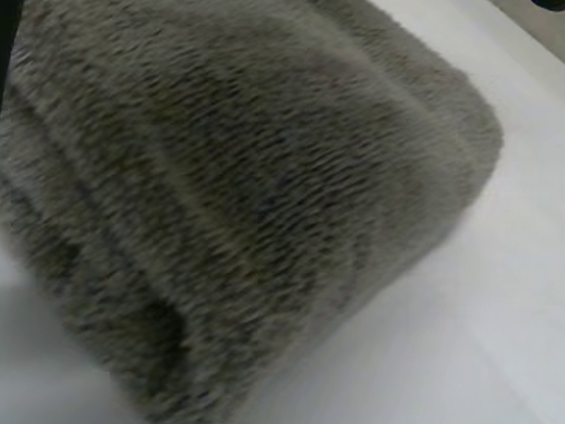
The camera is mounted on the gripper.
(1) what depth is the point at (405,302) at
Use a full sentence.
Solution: The estimated depth of the point at (405,302) from the camera is 22.6 centimeters.
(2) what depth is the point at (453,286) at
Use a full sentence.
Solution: The estimated depth of the point at (453,286) from the camera is 24.9 centimeters.
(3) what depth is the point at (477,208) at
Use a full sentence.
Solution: The estimated depth of the point at (477,208) from the camera is 30.4 centimeters.
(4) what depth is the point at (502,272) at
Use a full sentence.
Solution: The estimated depth of the point at (502,272) from the camera is 27.3 centimeters.
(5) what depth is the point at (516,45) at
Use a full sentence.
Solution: The estimated depth of the point at (516,45) from the camera is 64.0 centimeters.
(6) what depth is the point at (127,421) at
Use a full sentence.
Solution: The estimated depth of the point at (127,421) from the camera is 15.4 centimeters.
